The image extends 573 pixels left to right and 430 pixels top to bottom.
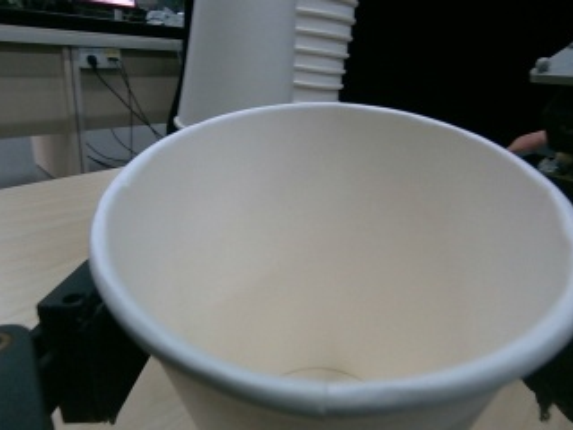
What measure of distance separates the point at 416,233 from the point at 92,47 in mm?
1674

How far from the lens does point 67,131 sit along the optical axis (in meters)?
1.526

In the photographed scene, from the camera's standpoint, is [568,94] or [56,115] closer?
[568,94]

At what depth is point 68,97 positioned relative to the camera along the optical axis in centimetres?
147.6

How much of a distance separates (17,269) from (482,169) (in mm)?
349

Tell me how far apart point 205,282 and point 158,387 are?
0.163 meters

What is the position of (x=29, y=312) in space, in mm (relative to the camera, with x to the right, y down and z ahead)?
(-182, 69, 273)

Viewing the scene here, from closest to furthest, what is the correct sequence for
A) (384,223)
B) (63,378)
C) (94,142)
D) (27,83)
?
(63,378) < (384,223) < (27,83) < (94,142)

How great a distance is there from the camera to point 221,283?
0.115 meters

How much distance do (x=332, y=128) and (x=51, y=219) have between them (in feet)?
1.213

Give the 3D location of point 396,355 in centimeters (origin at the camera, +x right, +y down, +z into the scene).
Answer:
(3.8, 4.9, 13.4)

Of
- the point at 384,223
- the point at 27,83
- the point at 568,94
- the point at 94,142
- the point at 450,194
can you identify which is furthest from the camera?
the point at 94,142

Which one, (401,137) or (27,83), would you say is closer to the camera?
(401,137)

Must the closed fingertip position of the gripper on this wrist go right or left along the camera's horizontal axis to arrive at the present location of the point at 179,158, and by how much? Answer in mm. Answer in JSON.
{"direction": "left", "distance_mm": 35}

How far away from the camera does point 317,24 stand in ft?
0.969

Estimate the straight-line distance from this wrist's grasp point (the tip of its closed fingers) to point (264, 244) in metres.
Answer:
0.021

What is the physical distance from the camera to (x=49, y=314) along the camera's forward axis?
0.213 ft

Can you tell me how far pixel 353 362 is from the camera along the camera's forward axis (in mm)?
158

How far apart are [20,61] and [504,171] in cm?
166.9

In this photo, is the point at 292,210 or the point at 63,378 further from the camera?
the point at 292,210

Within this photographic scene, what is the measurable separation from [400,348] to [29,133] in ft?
5.538

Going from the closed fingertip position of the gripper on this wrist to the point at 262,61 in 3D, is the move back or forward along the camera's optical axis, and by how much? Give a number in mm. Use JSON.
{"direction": "forward", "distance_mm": 130}

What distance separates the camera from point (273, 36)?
9.54 inches

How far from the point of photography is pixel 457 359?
93 millimetres

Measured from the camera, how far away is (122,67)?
155.1 cm

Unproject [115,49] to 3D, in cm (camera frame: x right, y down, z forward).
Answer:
(-66.7, -64.7, 151.1)

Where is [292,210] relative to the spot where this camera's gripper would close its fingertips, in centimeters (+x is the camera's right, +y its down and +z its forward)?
(-0.8, -0.9, 1.2)
